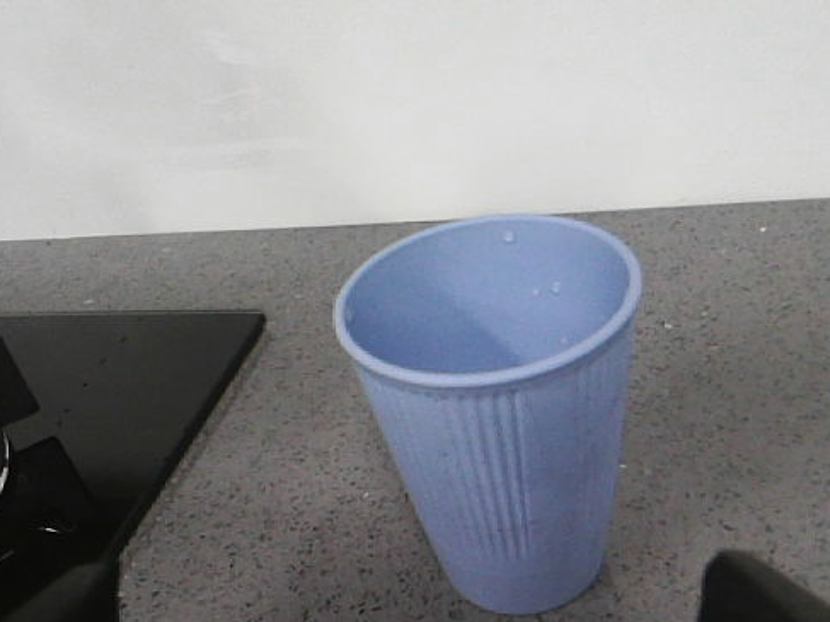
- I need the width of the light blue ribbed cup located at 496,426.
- It's about 0.070m across.
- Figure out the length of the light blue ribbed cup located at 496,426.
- Around 0.116m, longest side.
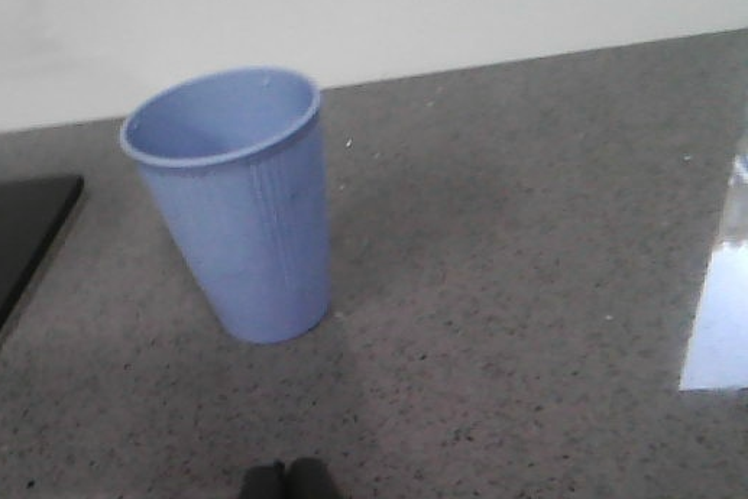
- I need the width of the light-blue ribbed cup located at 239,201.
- It's about 0.070m across.
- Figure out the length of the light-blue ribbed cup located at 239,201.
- Around 0.120m, longest side.
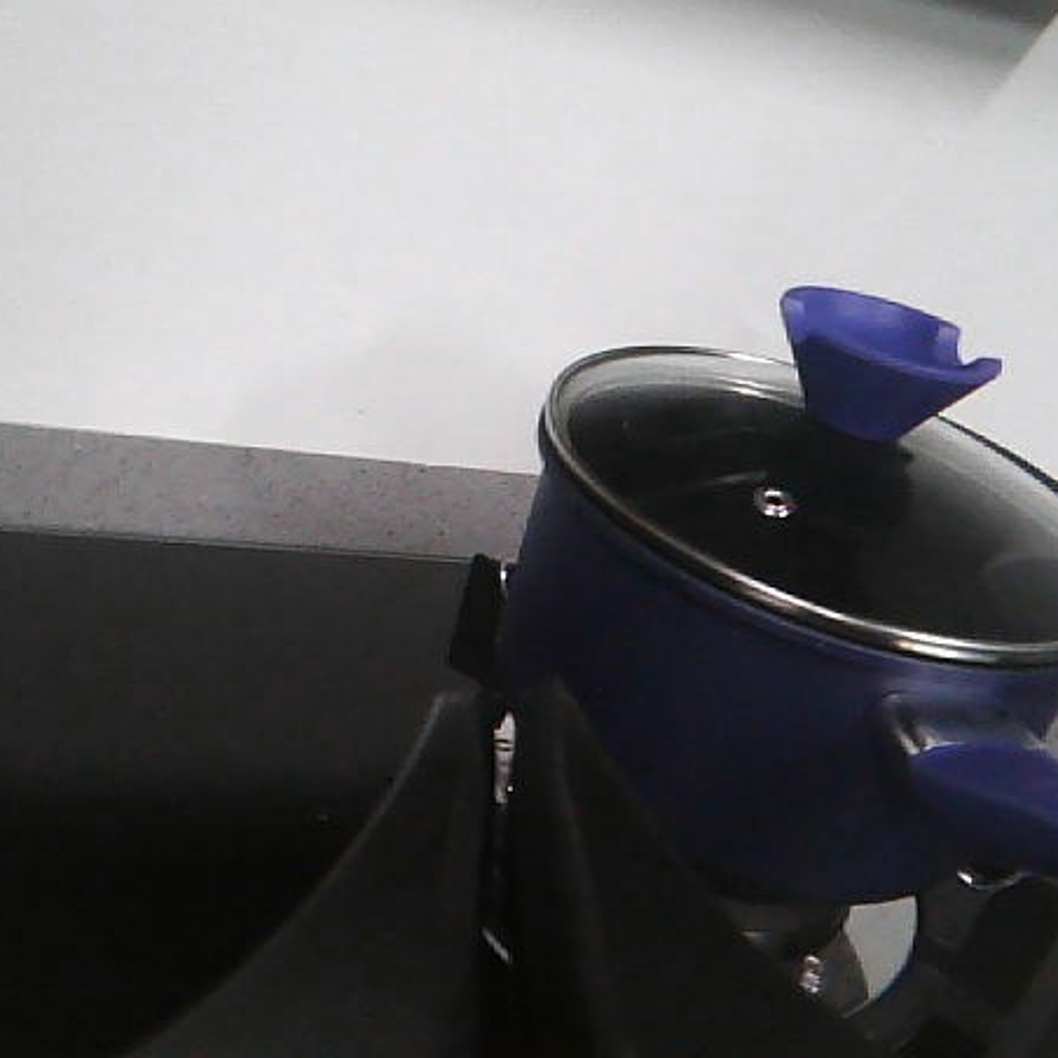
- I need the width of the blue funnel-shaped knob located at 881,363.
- It's about 0.045m across.
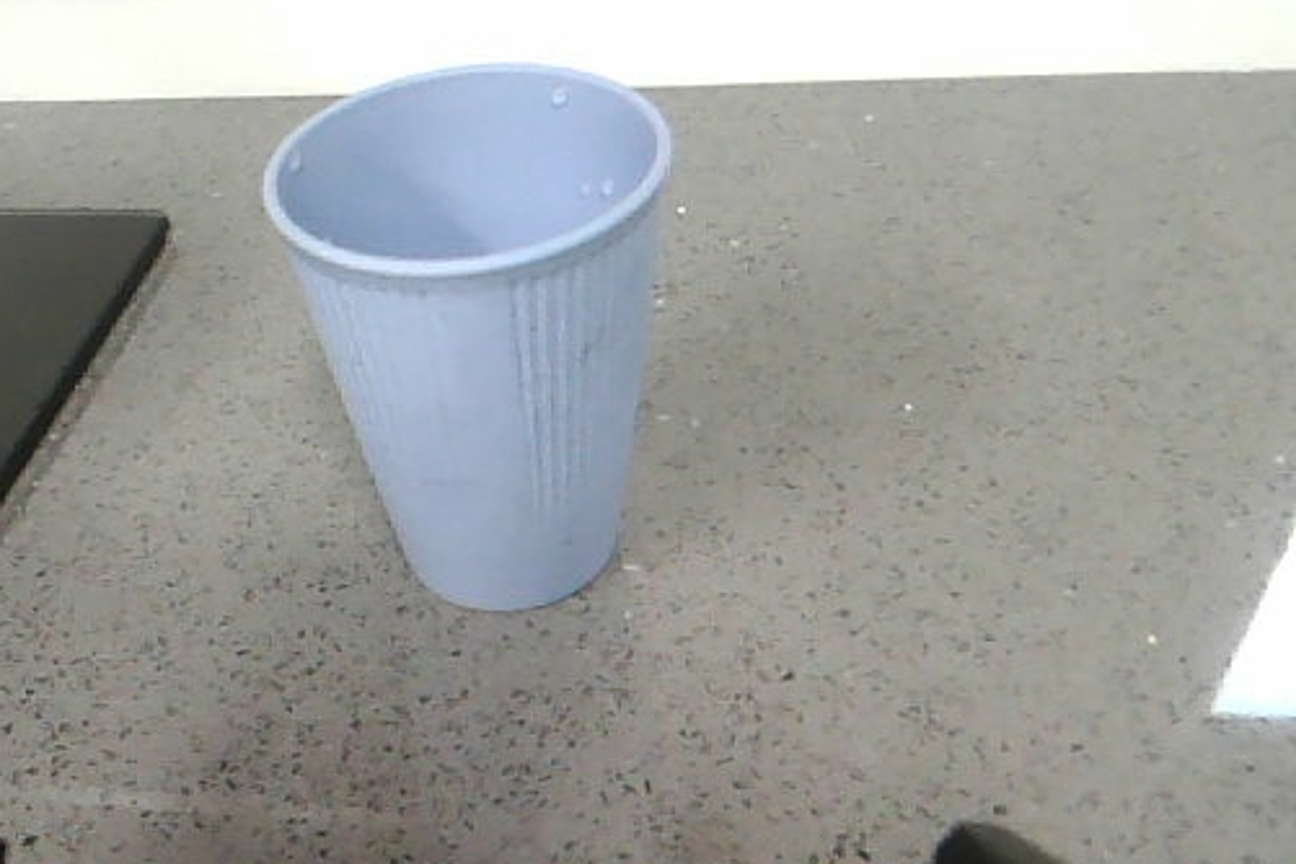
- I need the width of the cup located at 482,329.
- It's about 0.071m across.
